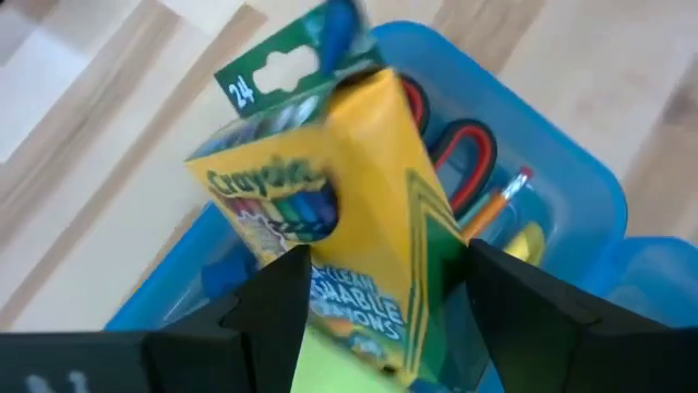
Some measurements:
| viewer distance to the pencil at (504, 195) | 6.8 inches. |
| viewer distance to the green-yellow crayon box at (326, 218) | 3.6 inches. |
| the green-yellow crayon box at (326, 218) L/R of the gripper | Left. |
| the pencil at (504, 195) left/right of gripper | Right. |
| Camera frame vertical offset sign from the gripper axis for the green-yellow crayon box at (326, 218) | Up. |
